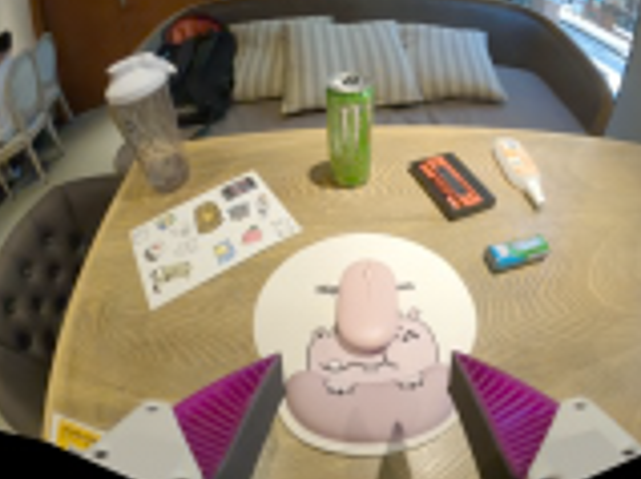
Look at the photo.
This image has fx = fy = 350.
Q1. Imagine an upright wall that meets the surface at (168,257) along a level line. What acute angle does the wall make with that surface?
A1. Approximately 89°

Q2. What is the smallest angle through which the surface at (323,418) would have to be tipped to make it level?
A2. Approximately 17°

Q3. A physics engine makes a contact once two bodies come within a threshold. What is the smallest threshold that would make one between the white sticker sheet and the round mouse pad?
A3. Approximately 36 millimeters

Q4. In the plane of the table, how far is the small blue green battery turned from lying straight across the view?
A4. Approximately 10°

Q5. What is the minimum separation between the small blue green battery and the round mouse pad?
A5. Approximately 36 millimeters

